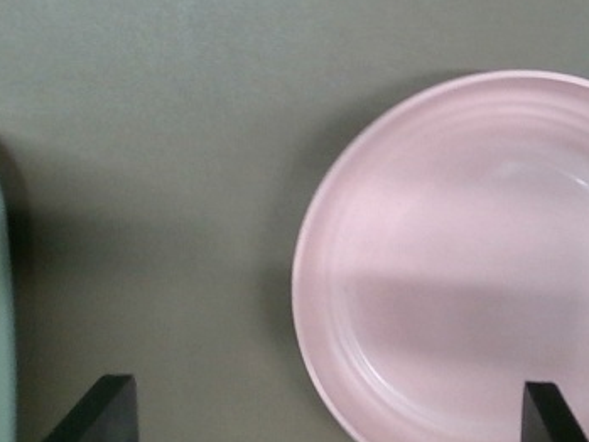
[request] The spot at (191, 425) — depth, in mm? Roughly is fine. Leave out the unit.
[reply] 342
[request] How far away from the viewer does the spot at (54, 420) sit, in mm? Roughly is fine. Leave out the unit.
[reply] 349
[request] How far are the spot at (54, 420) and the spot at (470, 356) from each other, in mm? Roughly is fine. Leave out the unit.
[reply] 209
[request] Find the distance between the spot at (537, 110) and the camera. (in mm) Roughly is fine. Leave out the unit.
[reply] 280
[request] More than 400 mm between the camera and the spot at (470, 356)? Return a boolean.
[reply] false
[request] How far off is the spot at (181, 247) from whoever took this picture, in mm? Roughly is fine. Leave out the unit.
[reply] 322
